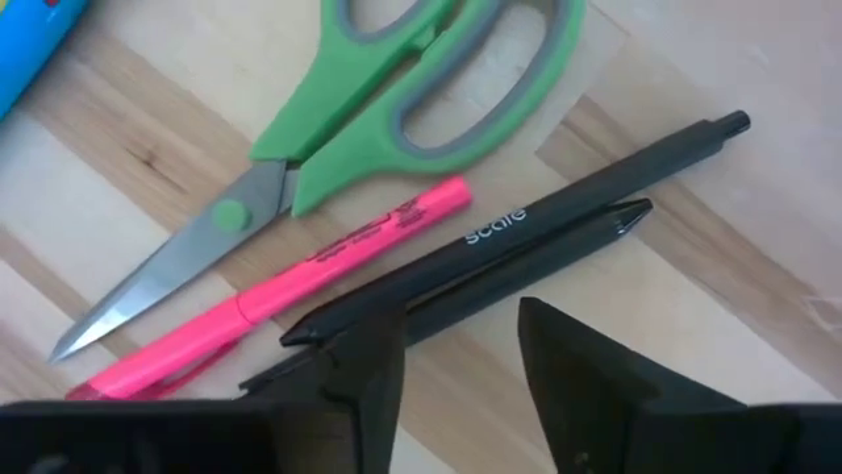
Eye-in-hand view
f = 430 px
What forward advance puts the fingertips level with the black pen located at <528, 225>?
roughly 1.6 centimetres
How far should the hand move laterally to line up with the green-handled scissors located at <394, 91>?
1.8 centimetres to the left
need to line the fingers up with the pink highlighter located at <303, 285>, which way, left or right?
left
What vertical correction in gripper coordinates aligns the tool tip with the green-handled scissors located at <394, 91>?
5.2 centimetres up
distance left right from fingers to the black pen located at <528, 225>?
1.8 centimetres to the right
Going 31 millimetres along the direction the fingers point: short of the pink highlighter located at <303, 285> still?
no
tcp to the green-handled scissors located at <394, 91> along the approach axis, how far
roughly 2.8 centimetres
